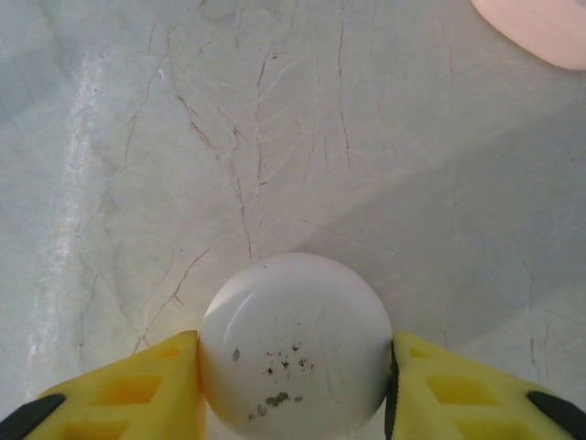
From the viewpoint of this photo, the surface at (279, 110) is 10.5 cm away.
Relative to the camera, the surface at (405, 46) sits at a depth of 10.8 cm.
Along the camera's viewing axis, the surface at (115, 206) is 10.1 cm out.
